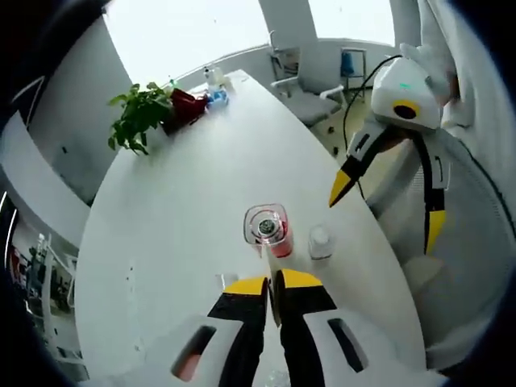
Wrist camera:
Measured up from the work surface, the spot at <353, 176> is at 14 cm.
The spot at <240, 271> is 0 cm above the work surface.
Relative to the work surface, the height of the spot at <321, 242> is 12 cm.
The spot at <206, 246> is 0 cm above the work surface.
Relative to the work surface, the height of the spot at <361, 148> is 16 cm.
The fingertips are 17 cm off the work surface.
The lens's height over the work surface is 29 cm.
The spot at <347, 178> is 14 cm above the work surface.
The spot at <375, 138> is 18 cm above the work surface.
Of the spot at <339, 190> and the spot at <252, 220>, the spot at <339, 190> is lower.
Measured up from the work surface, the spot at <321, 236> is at 12 cm.
